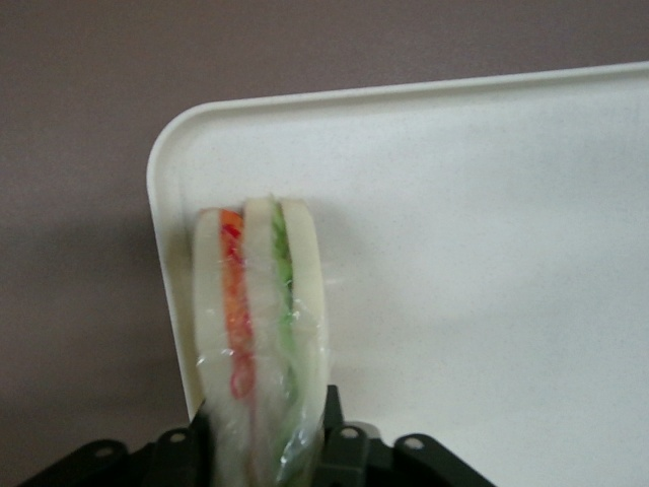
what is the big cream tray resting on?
the tray is on a plain brownish-grey surface.
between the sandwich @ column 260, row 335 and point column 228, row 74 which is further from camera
Point column 228, row 74.
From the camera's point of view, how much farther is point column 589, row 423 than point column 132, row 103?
39mm.
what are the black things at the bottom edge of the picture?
they're the fingers of a gripper.
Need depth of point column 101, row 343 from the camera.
194mm.
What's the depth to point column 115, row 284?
191mm.
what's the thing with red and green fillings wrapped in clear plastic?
it's a sandwich with white bread.
